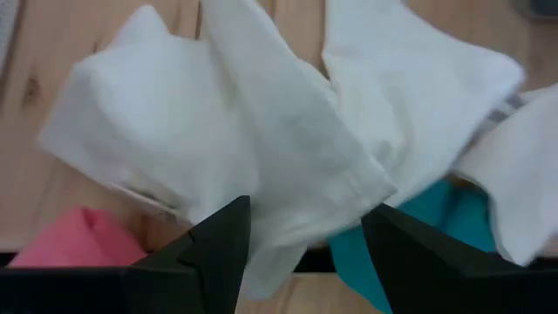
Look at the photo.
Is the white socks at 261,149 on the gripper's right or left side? Left
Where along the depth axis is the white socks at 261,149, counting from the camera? 4.5 inches
